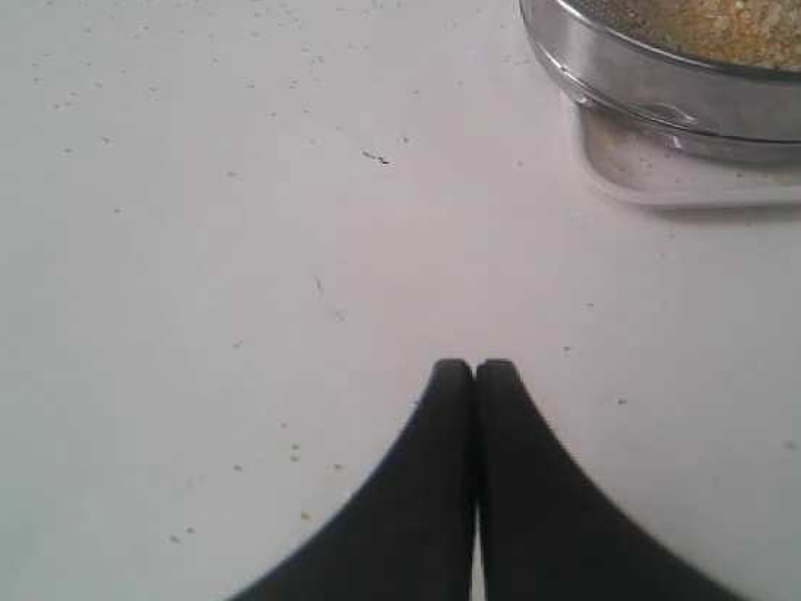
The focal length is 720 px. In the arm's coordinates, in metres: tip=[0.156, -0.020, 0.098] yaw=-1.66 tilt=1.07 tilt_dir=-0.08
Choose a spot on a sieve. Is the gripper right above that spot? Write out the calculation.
Sieve: pixel (686, 85)
Spot straight below the gripper: (473, 590)
Error right in the image ≈ 0.080 m
Error up in the image ≈ 0.159 m
Image right, in the arm's axes = (cos(yaw), sin(yaw)) = (cos(-1.66), sin(-1.66)) = (-0.089, -0.996)
Image up, in the arm's axes = (-sin(yaw), cos(yaw)) = (0.996, -0.089)
Move = error right × image right + error up × image up = 0.080 × (-0.089, -0.996) + 0.159 × (0.996, -0.089) = (0.151, -0.094) m
Goal = tip + move = (0.156, -0.020) + (0.151, -0.094) = (0.307, -0.114) m
Distance to move = √(0.151² + (-0.094)²) = 0.178 m
Lined up (within 0.02 m)? 0.178 ≥ 0.02, so no
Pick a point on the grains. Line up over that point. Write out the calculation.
Grains: pixel (766, 5)
Spot straight below the gripper: (473, 590)
Error right in the image ≈ 0.132 m
Error up in the image ≈ 0.229 m
Image right, in the arm's axes = (cos(yaw), sin(yaw)) = (cos(-1.66), sin(-1.66)) = (-0.089, -0.996)
Image up, in the arm's axes = (-sin(yaw), cos(yaw)) = (0.996, -0.089)
Move = error right × image right + error up × image up = 0.132 × (-0.089, -0.996) + 0.229 × (0.996, -0.089) = (0.216, -0.152) m
Goal = tip + move = (0.156, -0.020) + (0.216, -0.152) = (0.372, -0.172) m
Distance to move = √(0.216² + (-0.152)²) = 0.264 m
Already lined up (within 0.02 m)? 0.264 ≥ 0.02, so no
